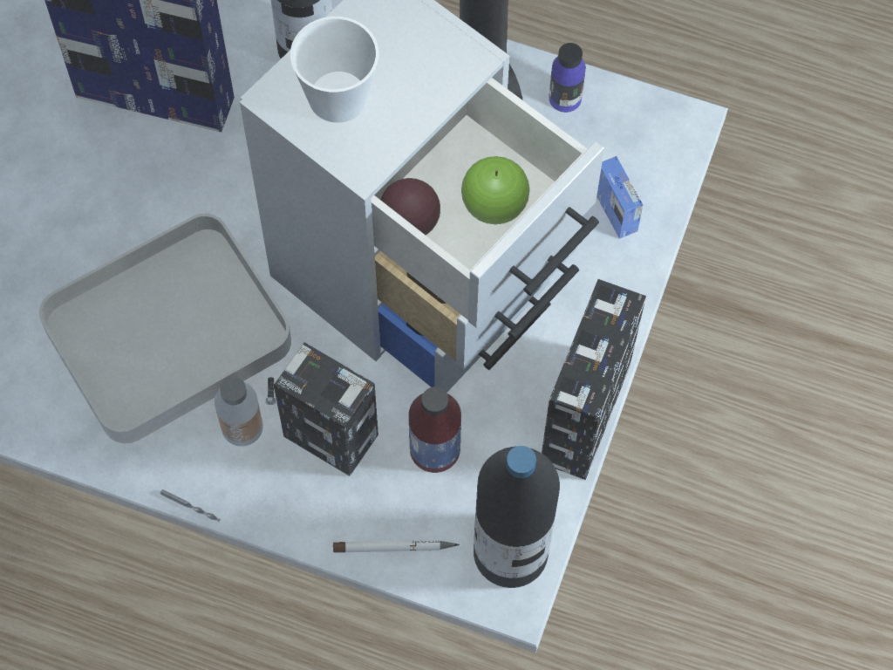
distance from camera to the spot at pixel <525, 651> (metres):
2.88
the ball at <414, 202> depth (metres):
2.09
the box at <619, 198> z-depth (metres):
2.41
point-to-point distance the spot at pixel <500, 263>–the box at <619, 198> (metres):
0.43
